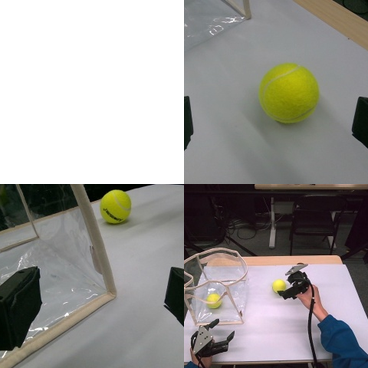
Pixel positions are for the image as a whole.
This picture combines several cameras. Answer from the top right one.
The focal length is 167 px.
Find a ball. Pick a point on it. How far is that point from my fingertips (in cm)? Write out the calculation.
Where the fingertips would meet: pixel (271, 101), depth: about 11.2 cm
Ball: pixel (289, 92), depth: about 15.7 cm
Ahead = object depth - fingertip depth = 15.7 - 11.2 = 4.5 cm
Right of the fingertips: about 2.1 cm
Down from the fingertips: about -0.6 cm
Distance = sqrt(ahead^2 + right^2 + down^2) = sqrt(4.5^2 + 2.1^2 + (-0.6)^2) = 5.0 cm
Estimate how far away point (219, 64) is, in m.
0.246
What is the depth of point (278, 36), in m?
0.277
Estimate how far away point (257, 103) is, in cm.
21.7
